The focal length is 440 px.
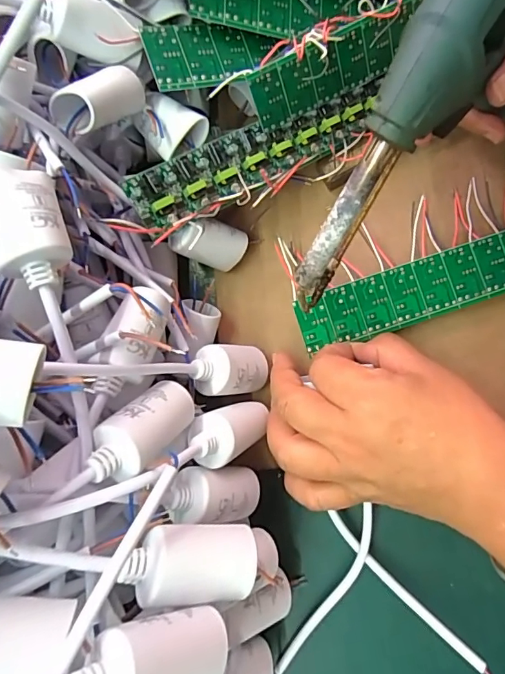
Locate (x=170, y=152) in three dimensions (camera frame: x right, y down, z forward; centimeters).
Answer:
(-4.8, -11.2, 25.8)

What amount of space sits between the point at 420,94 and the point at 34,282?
178mm

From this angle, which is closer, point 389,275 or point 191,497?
point 191,497

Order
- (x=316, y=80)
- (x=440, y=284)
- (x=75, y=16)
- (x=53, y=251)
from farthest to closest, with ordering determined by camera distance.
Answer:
1. (x=440, y=284)
2. (x=316, y=80)
3. (x=75, y=16)
4. (x=53, y=251)

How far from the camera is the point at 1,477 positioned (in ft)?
0.576

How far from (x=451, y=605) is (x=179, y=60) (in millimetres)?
357

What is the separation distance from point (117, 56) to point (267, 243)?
0.144 metres

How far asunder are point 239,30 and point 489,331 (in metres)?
0.251

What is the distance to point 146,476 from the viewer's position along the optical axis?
0.212 meters

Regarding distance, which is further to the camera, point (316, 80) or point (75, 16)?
point (316, 80)

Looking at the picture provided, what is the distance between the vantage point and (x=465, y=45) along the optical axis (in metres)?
0.154

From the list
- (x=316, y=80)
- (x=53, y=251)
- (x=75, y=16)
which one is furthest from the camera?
(x=316, y=80)

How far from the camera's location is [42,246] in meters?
0.188

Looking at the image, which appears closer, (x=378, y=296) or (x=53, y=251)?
(x=53, y=251)

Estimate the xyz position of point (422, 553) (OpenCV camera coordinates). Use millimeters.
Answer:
(107, 129, 290)

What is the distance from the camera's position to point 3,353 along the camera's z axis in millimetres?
165

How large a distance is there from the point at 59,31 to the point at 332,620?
358 millimetres

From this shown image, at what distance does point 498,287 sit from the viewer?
0.267 meters

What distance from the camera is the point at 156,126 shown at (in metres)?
0.257

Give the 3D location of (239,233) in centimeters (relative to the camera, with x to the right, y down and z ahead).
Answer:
(-0.7, -7.1, 28.9)

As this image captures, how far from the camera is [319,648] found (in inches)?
11.33

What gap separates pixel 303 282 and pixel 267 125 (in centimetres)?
10.8

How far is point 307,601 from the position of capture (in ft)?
0.968
